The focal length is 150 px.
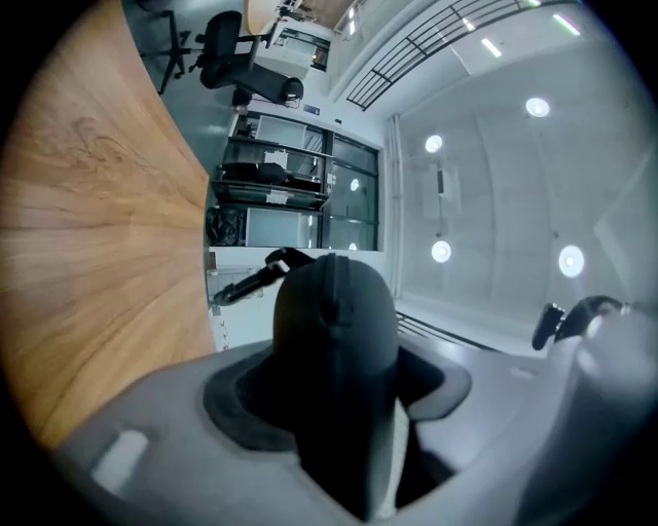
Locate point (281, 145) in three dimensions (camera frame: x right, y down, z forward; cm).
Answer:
(-122.0, -258.6, 291.3)

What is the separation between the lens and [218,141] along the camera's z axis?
201.5 cm

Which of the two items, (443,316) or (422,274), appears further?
(422,274)

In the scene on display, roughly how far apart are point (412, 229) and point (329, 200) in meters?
2.32

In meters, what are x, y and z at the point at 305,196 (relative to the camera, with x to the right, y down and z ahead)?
(-0.673, -1.446, 3.349)

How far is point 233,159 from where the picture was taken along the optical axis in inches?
101.59

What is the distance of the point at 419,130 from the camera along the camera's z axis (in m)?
3.10

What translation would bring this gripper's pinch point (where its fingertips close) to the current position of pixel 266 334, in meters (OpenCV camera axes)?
(-1.364, 1.424, 2.632)

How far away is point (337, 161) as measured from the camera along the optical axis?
3531 mm

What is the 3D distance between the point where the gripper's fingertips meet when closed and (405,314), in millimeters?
3013

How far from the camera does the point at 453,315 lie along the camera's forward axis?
8.709ft

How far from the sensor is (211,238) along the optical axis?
2224mm

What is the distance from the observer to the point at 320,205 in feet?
11.51

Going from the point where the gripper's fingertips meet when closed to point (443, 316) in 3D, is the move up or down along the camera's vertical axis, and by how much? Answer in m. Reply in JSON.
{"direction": "down", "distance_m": 1.110}

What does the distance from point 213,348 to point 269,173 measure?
10.942 ft

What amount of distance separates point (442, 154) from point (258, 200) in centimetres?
439.0

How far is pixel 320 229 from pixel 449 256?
3008 mm

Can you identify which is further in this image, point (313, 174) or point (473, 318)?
point (313, 174)

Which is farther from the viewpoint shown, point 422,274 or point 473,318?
point 422,274

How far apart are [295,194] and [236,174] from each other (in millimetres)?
1325

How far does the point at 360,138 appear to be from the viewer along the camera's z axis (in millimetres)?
3408

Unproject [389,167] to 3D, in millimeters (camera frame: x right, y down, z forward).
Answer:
(1464, -2517, 3741)

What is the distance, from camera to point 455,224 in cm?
287.6

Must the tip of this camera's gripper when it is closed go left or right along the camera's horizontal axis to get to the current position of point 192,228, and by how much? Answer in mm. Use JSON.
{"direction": "left", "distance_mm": 583}

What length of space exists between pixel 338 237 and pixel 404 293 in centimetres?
232.0
